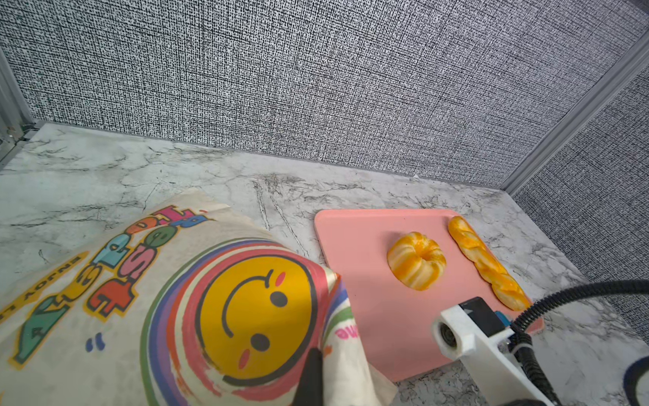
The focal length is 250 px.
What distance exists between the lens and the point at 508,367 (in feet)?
0.565

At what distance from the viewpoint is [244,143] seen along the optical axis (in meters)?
0.555

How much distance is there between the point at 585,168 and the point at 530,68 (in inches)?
12.30

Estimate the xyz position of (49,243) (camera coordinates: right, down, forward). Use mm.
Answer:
(-325, 45, 292)

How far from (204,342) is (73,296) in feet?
0.369

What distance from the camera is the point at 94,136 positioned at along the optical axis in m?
0.428

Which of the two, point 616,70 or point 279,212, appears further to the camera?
point 616,70

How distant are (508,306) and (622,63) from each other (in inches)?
25.14

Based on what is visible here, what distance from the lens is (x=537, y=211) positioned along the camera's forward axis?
0.778m

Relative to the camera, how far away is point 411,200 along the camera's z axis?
1.966 feet

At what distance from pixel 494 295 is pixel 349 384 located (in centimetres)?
50.9

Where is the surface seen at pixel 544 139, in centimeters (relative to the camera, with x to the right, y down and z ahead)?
(63.6, -17.1, 75.6)

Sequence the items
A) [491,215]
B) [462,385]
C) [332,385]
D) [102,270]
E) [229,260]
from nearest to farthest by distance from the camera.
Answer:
[332,385] < [229,260] < [102,270] < [462,385] < [491,215]

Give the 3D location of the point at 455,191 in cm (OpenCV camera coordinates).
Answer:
(35.7, -2.8, 70.1)

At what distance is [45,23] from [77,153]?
0.172 m

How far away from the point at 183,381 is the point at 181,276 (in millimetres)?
58

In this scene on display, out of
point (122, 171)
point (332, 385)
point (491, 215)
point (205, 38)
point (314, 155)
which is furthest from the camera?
point (491, 215)

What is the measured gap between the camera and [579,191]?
2.278ft

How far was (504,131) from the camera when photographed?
71.0 centimetres

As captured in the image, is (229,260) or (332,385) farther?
(229,260)

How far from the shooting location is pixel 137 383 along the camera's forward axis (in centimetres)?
11.7

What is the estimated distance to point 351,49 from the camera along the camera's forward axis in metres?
0.494
